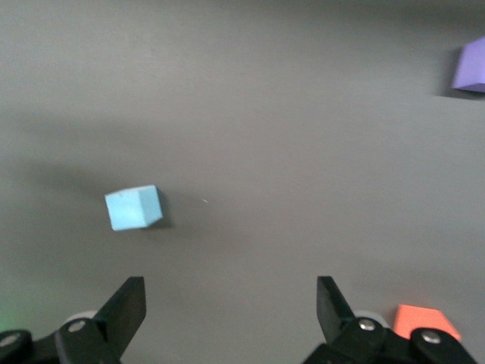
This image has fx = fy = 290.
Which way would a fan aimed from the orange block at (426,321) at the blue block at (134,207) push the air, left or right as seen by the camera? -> left
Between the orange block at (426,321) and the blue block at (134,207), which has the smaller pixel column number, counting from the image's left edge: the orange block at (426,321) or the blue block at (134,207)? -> the blue block
